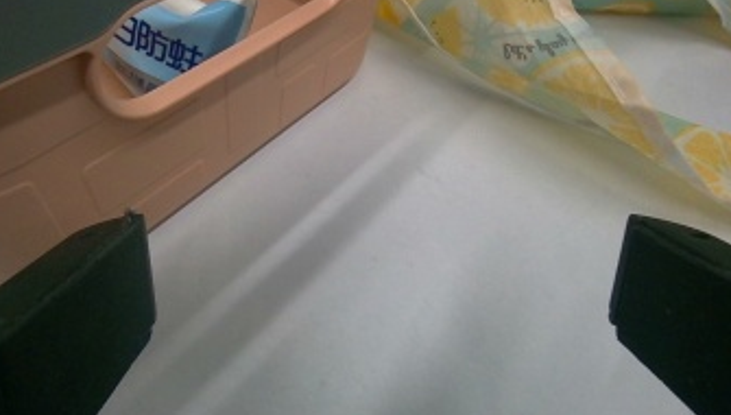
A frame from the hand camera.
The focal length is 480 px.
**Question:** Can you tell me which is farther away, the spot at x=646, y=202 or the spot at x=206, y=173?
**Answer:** the spot at x=646, y=202

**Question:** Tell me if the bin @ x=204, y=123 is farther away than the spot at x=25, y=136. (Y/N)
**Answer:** Y

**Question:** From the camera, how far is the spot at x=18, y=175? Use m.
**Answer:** 0.09m

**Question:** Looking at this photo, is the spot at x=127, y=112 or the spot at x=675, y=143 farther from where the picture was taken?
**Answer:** the spot at x=675, y=143

